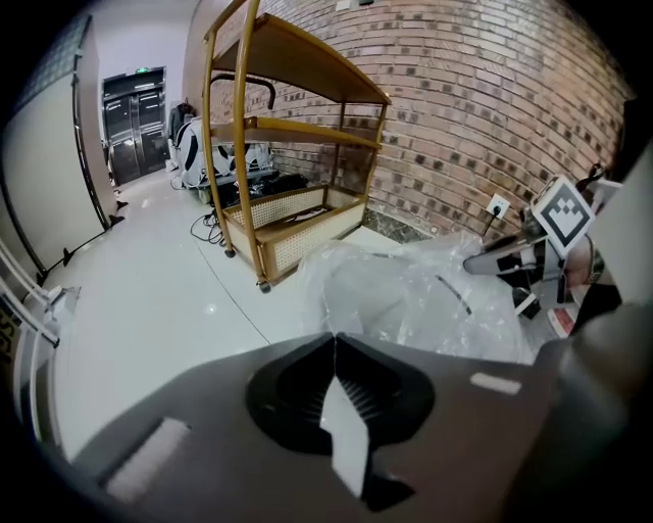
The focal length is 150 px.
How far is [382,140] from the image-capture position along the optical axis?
2.095ft

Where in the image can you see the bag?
[418,297]

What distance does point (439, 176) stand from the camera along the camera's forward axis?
22.50 inches

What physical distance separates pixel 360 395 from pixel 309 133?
18.03 inches

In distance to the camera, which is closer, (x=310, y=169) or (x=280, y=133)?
(x=280, y=133)

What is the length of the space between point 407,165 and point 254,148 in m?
1.059

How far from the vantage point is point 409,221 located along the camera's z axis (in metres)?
0.763

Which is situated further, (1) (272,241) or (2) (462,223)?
(2) (462,223)

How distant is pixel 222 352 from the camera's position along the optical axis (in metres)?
0.309

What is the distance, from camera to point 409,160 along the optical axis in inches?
24.29

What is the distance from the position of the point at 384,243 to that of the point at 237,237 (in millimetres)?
693

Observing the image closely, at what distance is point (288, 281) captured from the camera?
52.6 centimetres

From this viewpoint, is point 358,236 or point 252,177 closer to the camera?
point 358,236

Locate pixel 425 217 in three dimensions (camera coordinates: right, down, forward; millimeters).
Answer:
(485, -215, 700)

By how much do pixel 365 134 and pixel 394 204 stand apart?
0.407 metres

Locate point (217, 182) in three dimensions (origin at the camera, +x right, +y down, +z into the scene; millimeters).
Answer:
(-739, -503, 814)

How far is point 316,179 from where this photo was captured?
3.244ft

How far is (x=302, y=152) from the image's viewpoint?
945 millimetres
